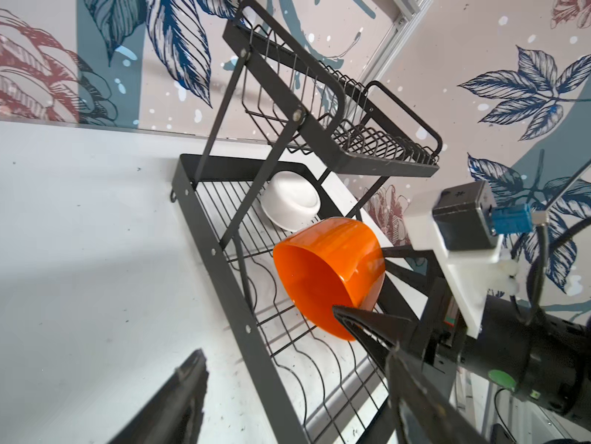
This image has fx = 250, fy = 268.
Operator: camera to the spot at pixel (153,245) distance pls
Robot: The depth is 33.1 cm.
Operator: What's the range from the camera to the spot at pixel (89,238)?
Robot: 29.5 cm from the camera.
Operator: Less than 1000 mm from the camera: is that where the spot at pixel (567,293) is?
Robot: yep
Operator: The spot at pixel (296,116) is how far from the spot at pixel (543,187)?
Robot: Around 61.2 cm.
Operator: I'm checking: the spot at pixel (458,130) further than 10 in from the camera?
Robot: yep
